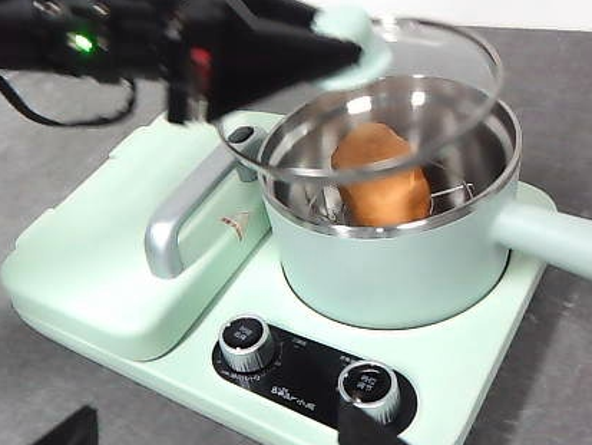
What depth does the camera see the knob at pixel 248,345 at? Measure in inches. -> Approximately 15.6 in.
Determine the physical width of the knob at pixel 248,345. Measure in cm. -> Maybe 3.4 cm.
